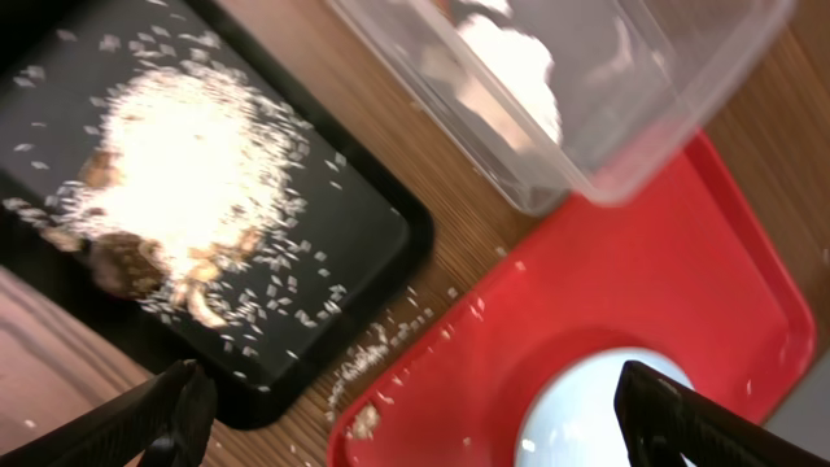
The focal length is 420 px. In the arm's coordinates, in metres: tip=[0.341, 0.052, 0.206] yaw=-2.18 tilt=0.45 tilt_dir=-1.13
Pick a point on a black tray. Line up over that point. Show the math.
Black tray: pixel (365, 225)
Where the gripper would land: (344, 258)
Gap right in the image ~ 0.014 m
Gap up in the image ~ 0.025 m
Image right, in the arm's axes = (cos(yaw), sin(yaw)) = (cos(-2.18), sin(-2.18)) = (-0.572, -0.820)
Image up, in the arm's axes = (-sin(yaw), cos(yaw)) = (0.820, -0.572)
Move = gap right * image right + gap up * image up = 0.014 * (-0.572, -0.820) + 0.025 * (0.820, -0.572) = (0.012, -0.026) m
Goal = tip + move = (0.341, 0.052) + (0.012, -0.026) = (0.353, 0.026) m
Length of the move = sqrt(0.012**2 + (-0.026)**2) = 0.029 m
Lined up before the move (within 0.02 m)? 0.029 >= 0.02, so no
